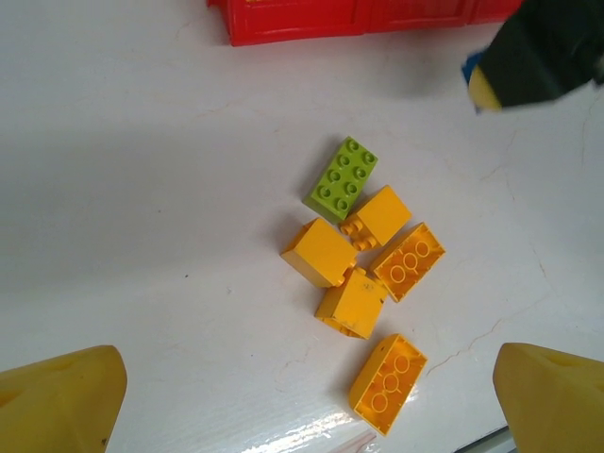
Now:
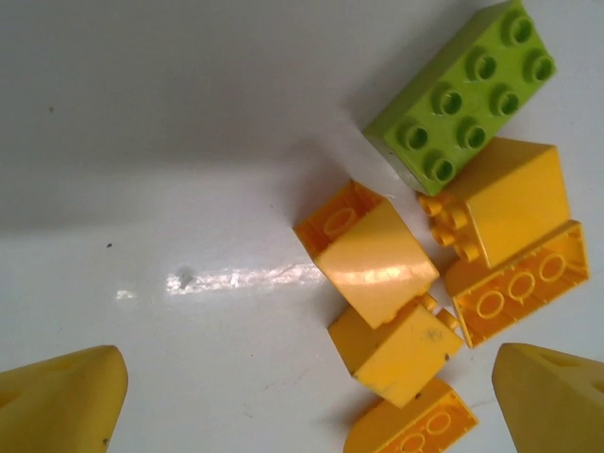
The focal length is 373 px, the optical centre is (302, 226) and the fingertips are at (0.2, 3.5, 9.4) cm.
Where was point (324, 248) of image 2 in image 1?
[295, 246]
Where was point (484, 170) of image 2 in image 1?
[362, 203]
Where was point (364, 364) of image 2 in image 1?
[336, 308]
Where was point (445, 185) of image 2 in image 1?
[347, 213]
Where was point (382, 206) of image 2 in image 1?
[318, 220]
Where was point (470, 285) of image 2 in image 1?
[380, 263]
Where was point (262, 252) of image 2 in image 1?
[267, 272]
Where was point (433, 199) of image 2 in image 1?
[346, 224]
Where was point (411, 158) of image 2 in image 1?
[326, 202]
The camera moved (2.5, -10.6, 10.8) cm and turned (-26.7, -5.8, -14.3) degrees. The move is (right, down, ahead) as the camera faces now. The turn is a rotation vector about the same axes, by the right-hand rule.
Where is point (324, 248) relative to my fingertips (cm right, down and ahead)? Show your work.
Same point in image 1: (295, 246)
Lens distortion: small
Without the rotation = (295, 246) rotated by (26.7, 5.8, 14.3) degrees = (352, 67)
Parallax in y = 67 - 248 = -181 px
Pixels from centre = 67 - 226 = -159 px
Depth = (focal length × move down - pixels from centre × move ahead) / parallax = (373 × (-10.6) - (-159) × 10.8) / (-181) = (-3953.8 - (-1717.2)) / (-181) = -2236.6 / (-181) = 12.4 cm
Right of the camera = (x - centre x) × depth / focal length = (324 - 302) × 12.4 / 373 = 0.7 cm
Down from the camera = (y - centre y) × depth / focal length = (248 - 226) × 12.4 / 373 = 0.7 cm
Offset = (right, down, depth) - fingertips = (0.7, 0.7, 12.4) - (0.2, 3.5, 9.4) = (0.5, -2.8, 3.0) cm
Between the fingers? no
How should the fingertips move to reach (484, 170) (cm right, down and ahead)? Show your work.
Same point in image 1: (362, 203)
Lens distortion: small
Without the rotation = (362, 203) rotated by (26.7, 5.8, 14.3) degrees = (442, 33)
Parallax in y = 33 - 170 = -137 px
Pixels from centre = 33 - 226 = -193 px
Depth = (focal length × move down - pixels from centre × move ahead) / parallax = (373 × (-10.6) - (-193) × 10.8) / (-137) = (-3953.8 - (-2084.4)) / (-137) = -1869.4 / (-137) = 13.6 cm
Right of the camera = (x - centre x) × depth / focal length = (484 - 302) × 13.6 / 373 = 6.6 cm
Down from the camera = (y - centre y) × depth / focal length = (170 - 226) × 13.6 / 373 = -2.0 cm
Offset = (right, down, depth) - fingertips = (6.6, -2.0, 13.6) - (0.2, 3.5, 9.4) = (6.4, -5.5, 4.2) cm
Between the fingers? no
